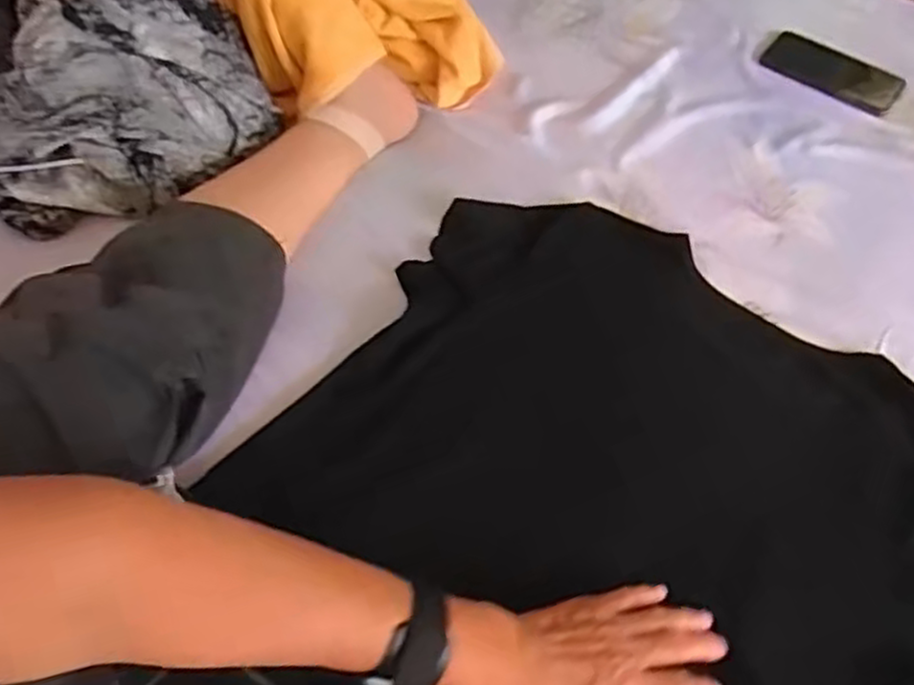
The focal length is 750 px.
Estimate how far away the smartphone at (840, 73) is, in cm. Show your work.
Opposite edges: (765, 43), (897, 101)
Physical size across the view ≈ 16.3 cm
Size in pixels = √((897 - 765)² + (101 - 43)²) = 144 px
Distance from the camera = focal length · physical size / size in pixels = 750 · 16.3 / 144 = 84.9 cm
